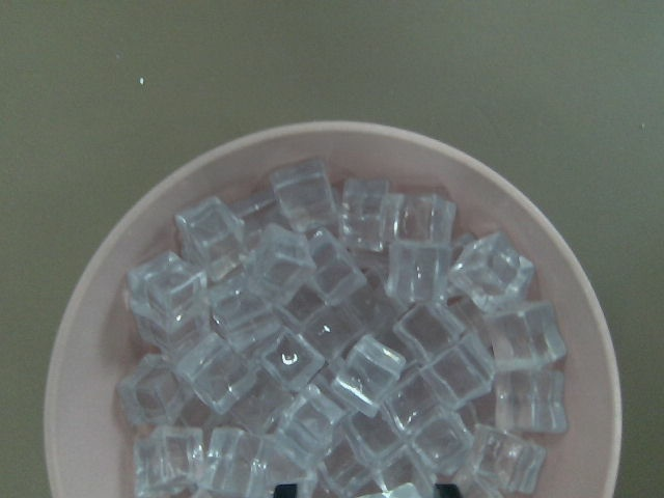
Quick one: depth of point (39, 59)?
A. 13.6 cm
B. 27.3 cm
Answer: B.
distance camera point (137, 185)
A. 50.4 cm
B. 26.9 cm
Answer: B.
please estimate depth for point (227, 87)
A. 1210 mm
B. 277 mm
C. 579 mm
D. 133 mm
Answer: B.
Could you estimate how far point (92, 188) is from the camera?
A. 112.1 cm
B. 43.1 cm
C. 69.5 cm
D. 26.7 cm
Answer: D.
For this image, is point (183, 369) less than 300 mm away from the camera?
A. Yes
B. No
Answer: A.
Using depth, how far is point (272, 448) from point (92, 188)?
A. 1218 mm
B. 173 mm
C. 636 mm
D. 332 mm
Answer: B.
